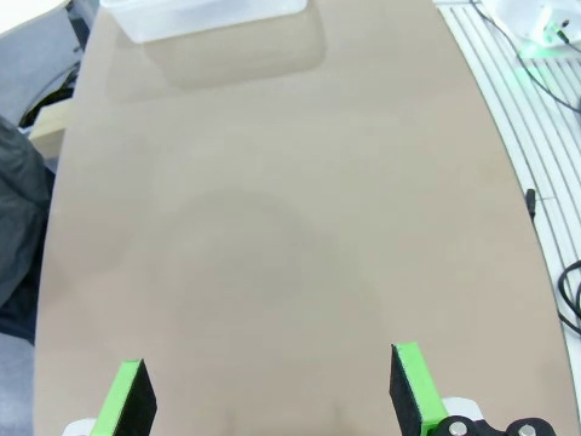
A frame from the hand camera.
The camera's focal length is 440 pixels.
The surface at x=74, y=61 and the surface at x=276, y=303: which is further from the camera?
[A] the surface at x=74, y=61 [B] the surface at x=276, y=303
[A]
Order the surface at x=563, y=386 and the surface at x=504, y=102 by distance to the camera: which is closest?
[A] the surface at x=504, y=102 [B] the surface at x=563, y=386
[B]
how far apart the surface at x=228, y=286 and the surface at x=33, y=118
[A] 196 centimetres [B] 105 centimetres [C] 689 centimetres [D] 368 centimetres
[A]
